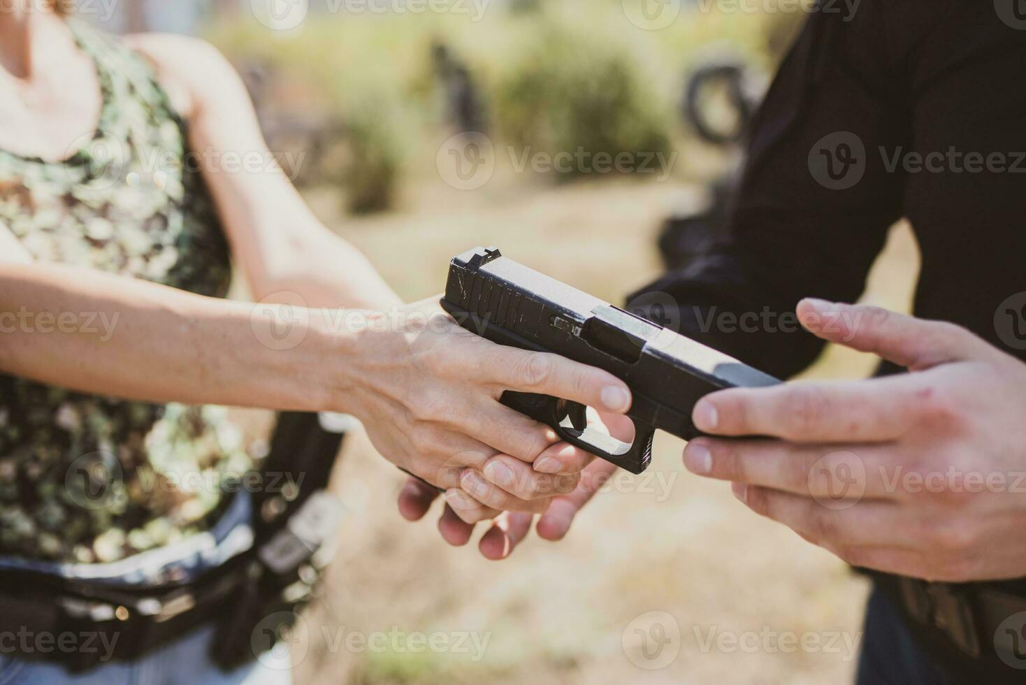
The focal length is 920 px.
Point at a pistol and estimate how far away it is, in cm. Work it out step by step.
Position in the image: (589, 342)
Opposite edges: (447, 281), (777, 382)
Size in pixels = √((777 - 447)² + (382 - 281)²) = 345 px
Physical size ≈ 17.5 cm
Depth = focal length · physical size / size in pixels = 920 · 17.5 / 345 = 46.7 cm
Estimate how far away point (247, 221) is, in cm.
59.0
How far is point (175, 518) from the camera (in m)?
0.565
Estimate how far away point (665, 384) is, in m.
0.438
